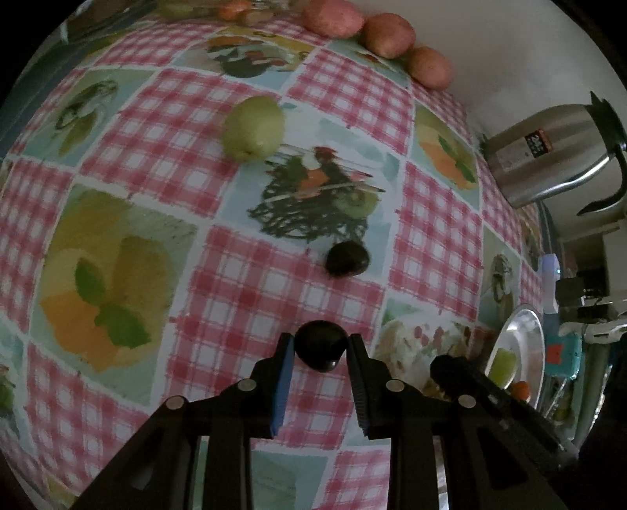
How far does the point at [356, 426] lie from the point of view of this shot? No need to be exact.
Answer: approx. 6 inches
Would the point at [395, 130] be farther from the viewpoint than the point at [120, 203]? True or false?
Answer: true
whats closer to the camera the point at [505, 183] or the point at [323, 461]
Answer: the point at [323, 461]
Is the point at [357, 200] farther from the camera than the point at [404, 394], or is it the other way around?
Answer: the point at [357, 200]
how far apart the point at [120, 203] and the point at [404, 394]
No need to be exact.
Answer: approx. 7 inches
